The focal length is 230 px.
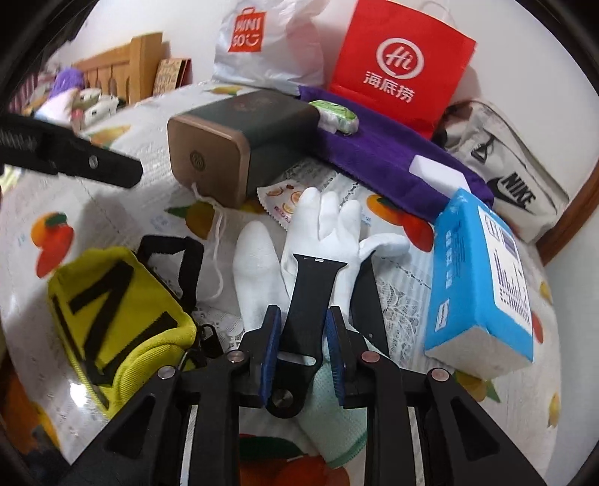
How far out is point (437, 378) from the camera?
2.42 inches

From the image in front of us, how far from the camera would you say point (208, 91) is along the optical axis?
33.1cm

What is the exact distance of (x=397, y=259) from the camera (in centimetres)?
18.4

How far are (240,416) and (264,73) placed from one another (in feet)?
1.617

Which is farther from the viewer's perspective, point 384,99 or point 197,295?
point 384,99

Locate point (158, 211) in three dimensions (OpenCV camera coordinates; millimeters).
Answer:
(-112, -33, 149)

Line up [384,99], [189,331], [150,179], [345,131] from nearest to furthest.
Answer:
[189,331]
[150,179]
[345,131]
[384,99]

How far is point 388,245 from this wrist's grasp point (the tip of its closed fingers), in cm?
7.8

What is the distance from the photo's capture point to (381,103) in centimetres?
34.8

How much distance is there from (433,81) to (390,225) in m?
0.318

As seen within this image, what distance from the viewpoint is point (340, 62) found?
327 millimetres

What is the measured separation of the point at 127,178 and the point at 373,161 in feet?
0.686

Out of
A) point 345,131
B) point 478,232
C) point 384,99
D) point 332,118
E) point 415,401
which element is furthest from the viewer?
point 384,99

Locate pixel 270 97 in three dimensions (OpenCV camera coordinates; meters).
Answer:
(-0.033, -0.149, 0.181)

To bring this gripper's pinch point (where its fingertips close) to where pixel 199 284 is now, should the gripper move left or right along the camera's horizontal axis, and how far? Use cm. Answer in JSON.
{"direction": "left", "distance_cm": 6.4}

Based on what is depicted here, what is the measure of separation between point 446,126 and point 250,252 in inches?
17.64

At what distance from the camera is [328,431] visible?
0.283ft

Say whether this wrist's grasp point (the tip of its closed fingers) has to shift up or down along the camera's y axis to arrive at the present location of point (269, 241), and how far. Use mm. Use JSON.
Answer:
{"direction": "up", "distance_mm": 44}

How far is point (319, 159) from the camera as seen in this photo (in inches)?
9.38

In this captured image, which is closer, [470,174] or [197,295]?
[197,295]

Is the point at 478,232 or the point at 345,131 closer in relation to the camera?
the point at 478,232

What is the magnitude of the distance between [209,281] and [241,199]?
0.215ft

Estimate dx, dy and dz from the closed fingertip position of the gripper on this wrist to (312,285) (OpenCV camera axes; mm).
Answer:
(3, -19, 1)

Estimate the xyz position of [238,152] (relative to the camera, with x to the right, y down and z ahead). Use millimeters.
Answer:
(-40, -63, 128)

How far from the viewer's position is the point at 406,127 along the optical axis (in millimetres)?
334

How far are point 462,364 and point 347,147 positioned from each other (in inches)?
8.58

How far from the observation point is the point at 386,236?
16.1cm
